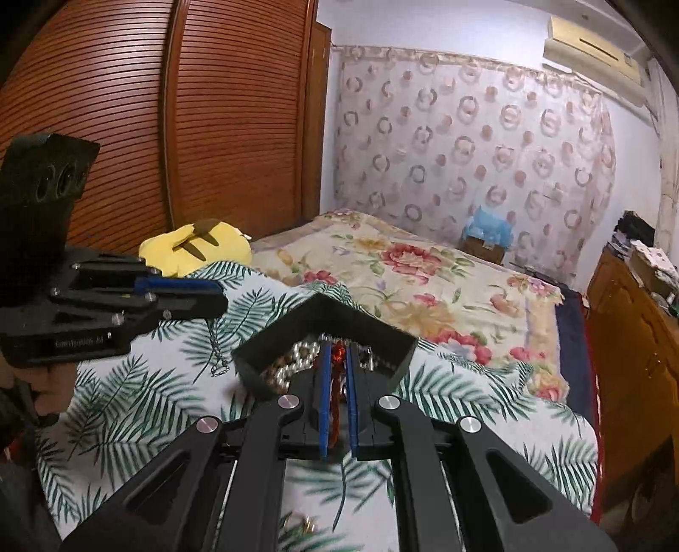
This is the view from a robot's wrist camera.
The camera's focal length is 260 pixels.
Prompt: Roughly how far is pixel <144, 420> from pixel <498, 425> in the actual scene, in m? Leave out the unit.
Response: 0.368

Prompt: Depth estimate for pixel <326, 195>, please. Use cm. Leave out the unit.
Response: 233.5

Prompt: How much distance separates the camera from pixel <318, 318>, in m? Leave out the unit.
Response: 0.303

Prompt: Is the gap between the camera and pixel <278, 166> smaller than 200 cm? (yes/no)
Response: Yes.

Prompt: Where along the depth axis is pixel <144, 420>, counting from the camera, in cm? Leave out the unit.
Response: 18.9

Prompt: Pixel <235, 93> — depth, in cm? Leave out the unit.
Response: 75.9

